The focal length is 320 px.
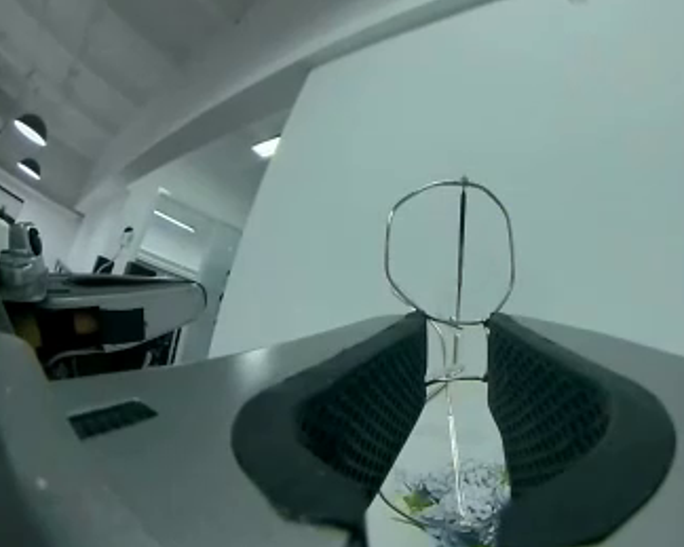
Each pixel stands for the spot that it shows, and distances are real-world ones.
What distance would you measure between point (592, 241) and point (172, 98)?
3369mm

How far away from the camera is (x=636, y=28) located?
12.94 inches

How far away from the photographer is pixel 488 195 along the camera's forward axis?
516 mm

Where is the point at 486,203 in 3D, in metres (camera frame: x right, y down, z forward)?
(0.251, -0.115, 0.517)

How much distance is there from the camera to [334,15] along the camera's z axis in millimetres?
1135

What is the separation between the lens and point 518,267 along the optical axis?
455mm

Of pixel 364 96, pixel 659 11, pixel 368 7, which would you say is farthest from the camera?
pixel 368 7

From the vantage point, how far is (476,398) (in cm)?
46.0

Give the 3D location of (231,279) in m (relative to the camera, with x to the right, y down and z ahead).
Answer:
(-0.325, 0.027, 1.010)

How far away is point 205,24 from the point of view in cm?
269.8

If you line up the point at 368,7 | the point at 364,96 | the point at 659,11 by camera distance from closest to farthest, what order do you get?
1. the point at 659,11
2. the point at 364,96
3. the point at 368,7

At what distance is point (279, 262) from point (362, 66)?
677 mm

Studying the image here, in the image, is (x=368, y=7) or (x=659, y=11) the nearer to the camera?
(x=659, y=11)

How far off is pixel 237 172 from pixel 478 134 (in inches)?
167.47

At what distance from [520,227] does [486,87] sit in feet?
1.175

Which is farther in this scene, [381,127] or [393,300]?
[381,127]

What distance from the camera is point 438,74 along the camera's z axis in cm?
68.4

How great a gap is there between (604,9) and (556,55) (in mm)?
201

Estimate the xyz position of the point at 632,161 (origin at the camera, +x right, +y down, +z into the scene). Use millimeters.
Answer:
(449, -149, 340)

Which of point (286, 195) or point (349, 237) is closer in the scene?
point (349, 237)

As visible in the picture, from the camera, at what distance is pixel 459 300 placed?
0.504m

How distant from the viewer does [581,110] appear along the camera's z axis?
41.0cm

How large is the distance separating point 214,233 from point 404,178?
4.461m
